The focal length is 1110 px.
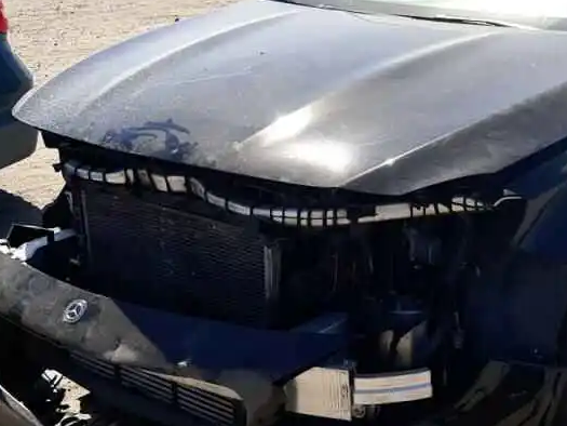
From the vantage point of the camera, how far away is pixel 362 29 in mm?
3606

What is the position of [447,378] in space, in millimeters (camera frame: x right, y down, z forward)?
(392, 397, 2620)

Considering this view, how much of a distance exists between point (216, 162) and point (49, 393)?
3.13ft

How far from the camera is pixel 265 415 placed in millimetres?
2534

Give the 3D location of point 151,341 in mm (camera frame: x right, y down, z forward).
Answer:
(-308, 304, 2677)

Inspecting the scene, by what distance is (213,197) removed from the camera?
275 cm

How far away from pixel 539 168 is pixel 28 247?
5.00 ft

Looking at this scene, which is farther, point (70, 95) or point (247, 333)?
point (70, 95)

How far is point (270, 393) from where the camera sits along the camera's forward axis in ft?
8.25

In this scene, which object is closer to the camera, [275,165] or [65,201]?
[275,165]

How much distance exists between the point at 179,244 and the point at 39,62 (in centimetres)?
694

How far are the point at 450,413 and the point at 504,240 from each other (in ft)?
1.46

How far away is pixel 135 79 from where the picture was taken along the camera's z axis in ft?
10.8

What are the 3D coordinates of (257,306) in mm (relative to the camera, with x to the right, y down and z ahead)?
(-62, 232, 2771)

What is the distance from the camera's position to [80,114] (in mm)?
3148

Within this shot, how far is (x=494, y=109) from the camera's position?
9.26 ft

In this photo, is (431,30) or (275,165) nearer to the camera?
(275,165)

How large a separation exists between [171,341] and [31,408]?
0.71 metres

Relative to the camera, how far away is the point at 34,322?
9.72ft

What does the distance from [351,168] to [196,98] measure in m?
0.64

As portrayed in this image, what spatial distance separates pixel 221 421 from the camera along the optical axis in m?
2.68
